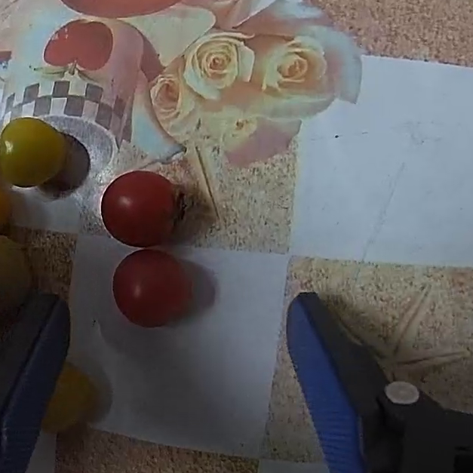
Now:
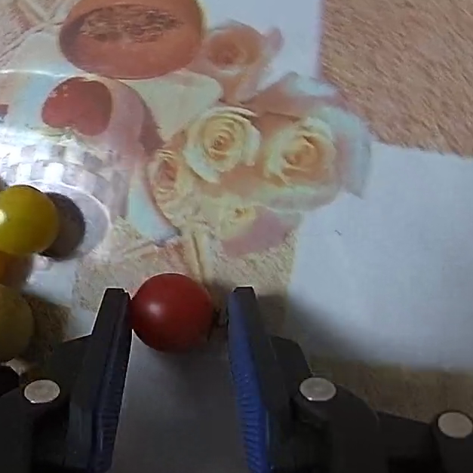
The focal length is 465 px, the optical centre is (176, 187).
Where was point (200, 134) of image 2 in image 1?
[197, 57]
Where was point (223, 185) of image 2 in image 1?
[223, 101]
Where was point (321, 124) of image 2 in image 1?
[311, 40]
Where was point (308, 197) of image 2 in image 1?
[306, 105]
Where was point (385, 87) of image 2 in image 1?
[367, 7]
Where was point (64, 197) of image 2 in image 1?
[69, 127]
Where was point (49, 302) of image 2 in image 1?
[56, 232]
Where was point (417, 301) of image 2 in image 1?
[421, 199]
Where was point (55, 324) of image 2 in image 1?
[63, 252]
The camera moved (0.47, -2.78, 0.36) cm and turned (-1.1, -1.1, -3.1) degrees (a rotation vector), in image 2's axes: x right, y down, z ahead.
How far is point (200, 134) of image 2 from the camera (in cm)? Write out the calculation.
Match in image 1: (197, 57)
Lens distortion: small
Corrected for the turn = (197, 57) rotated by (1.1, 1.1, 3.1) degrees = (213, 49)
Parallax in y = 49 - 134 = -85 px
Pixels from centre = 49 - 187 = -138 px
Depth = (focal length * move down - pixels from centre * move ahead) / parallax = (465 * (-2.78) - (-138) * 0.36) / (-85) = (-1292.7 - (-49.68)) / (-85) = -1243.02 / (-85) = 14.6 cm
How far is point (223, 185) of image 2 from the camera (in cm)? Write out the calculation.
Match in image 1: (223, 101)
Lens distortion: small
Corrected for the turn = (223, 101) rotated by (1.1, 1.1, 3.1) degrees = (237, 94)
Parallax in y = 94 - 185 = -91 px
Pixels from centre = 94 - 187 = -93 px
Depth = (focal length * move down - pixels from centre * move ahead) / parallax = (465 * (-2.78) - (-93) * 0.36) / (-91) = (-1292.7 - (-33.48)) / (-91) = -1259.22 / (-91) = 13.8 cm
